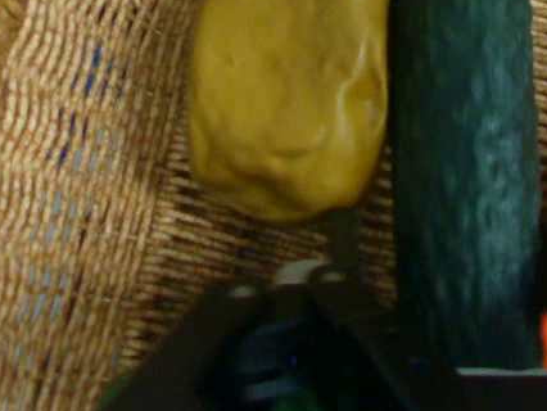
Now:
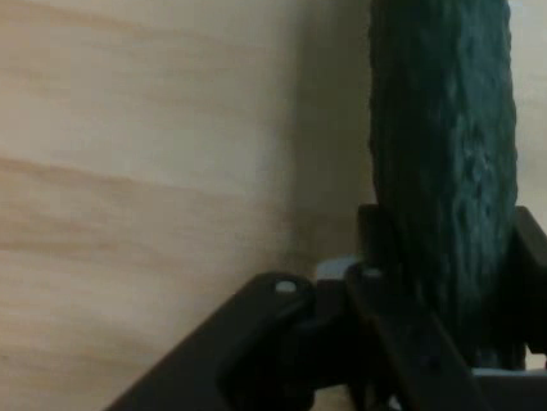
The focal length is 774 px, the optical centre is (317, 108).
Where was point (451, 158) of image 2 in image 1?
moved
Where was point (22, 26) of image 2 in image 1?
out of view
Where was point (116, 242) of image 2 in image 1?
out of view
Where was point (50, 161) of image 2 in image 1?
out of view
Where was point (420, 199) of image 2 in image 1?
moved
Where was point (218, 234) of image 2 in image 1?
out of view
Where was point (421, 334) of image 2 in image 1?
on the gripper
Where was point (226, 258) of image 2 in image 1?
out of view
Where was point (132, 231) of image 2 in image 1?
out of view
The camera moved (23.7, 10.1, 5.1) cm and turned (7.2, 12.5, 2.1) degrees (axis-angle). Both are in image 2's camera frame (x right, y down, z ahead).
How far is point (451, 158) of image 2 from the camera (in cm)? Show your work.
Match in image 1: it moved, so can't triangulate
Depth by eye ≈ 15.3 cm
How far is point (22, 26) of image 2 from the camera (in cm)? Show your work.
Match in image 1: out of view, so can't triangulate
Depth by eye ≈ 22.4 cm
